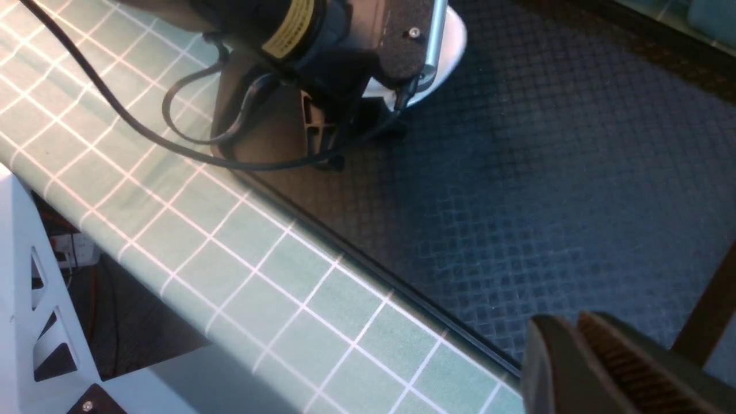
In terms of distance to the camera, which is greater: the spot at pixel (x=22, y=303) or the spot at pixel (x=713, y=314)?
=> spot at pixel (x=22, y=303)
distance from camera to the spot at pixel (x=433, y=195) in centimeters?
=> 40.4
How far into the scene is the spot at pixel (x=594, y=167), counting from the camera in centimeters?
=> 39.9
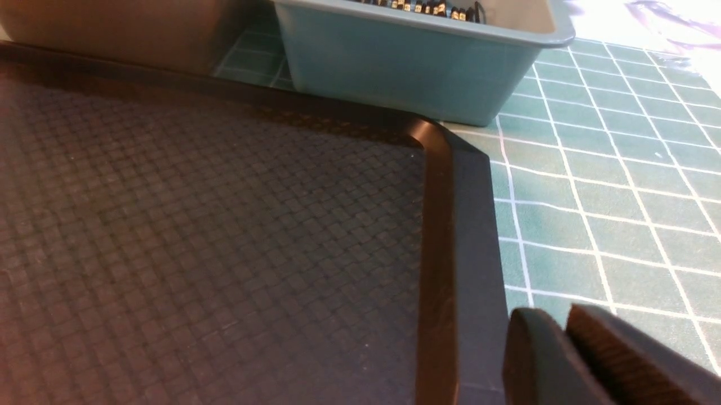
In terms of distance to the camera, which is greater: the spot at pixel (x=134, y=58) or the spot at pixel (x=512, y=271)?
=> spot at pixel (x=134, y=58)
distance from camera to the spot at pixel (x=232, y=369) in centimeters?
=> 23.4
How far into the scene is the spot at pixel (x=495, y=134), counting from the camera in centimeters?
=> 41.9
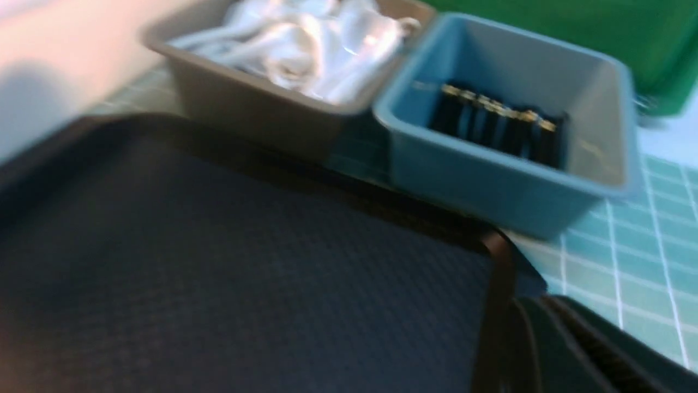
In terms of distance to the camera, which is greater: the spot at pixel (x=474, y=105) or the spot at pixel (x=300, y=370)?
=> spot at pixel (x=474, y=105)
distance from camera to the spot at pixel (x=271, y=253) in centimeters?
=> 39.0
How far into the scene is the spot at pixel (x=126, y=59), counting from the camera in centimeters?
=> 53.5
